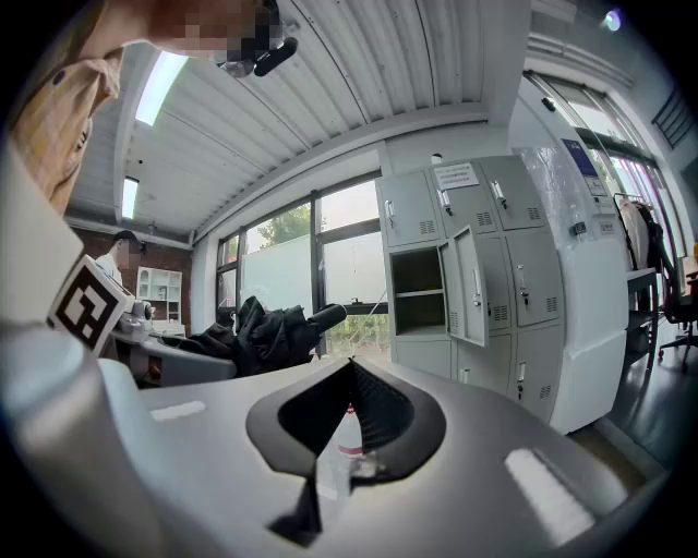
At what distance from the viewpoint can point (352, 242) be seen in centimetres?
171.0

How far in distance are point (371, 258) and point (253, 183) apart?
2.058m

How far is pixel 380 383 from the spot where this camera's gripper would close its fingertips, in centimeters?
3.9

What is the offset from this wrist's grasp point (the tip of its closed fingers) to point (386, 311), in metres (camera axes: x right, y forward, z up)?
(0.342, 1.376, -0.270)

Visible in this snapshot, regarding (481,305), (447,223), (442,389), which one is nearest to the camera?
(442,389)

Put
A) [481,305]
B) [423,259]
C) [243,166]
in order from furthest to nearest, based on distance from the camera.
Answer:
[243,166] > [423,259] > [481,305]

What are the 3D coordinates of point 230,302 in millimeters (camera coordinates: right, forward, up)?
(-2219, 2646, -486)

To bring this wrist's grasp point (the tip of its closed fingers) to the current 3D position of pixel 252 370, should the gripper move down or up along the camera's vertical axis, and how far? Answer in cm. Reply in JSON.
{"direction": "down", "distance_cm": 6.5}

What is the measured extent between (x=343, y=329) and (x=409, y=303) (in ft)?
2.741

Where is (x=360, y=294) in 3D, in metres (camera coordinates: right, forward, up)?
(0.101, 1.623, -0.184)

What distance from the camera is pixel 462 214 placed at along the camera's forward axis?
67.3 centimetres

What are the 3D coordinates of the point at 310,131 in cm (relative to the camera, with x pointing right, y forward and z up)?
(-42.8, 139.8, 155.3)

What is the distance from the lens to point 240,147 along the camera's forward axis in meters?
1.403

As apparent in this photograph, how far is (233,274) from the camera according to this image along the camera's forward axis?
8.714 ft

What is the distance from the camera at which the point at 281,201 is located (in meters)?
2.115

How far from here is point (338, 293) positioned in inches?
68.07

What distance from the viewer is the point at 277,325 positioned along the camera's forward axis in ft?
0.674

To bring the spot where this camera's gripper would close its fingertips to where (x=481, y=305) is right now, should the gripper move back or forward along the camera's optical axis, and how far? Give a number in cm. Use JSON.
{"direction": "forward", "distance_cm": 34.0}

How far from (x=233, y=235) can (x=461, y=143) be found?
3.723m

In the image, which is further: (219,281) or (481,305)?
(219,281)

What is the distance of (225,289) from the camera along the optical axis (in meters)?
2.776

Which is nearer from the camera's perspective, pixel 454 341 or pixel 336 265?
pixel 454 341

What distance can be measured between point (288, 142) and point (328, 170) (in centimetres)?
59.3

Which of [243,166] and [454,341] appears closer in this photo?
[454,341]

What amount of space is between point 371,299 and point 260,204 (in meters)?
2.047

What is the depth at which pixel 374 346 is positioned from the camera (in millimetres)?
1543

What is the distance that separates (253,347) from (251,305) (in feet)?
0.210
